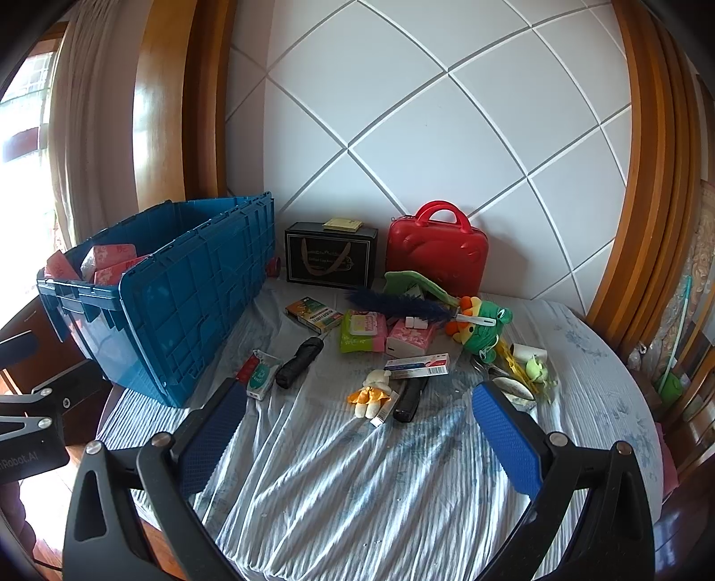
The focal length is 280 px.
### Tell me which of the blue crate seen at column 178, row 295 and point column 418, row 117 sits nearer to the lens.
The blue crate seen at column 178, row 295.

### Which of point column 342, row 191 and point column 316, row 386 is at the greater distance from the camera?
Point column 342, row 191.

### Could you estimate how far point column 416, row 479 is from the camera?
Around 36.7 centimeters.

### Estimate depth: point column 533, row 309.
Around 83.8 centimeters.

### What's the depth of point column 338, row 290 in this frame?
Around 86.6 centimeters.

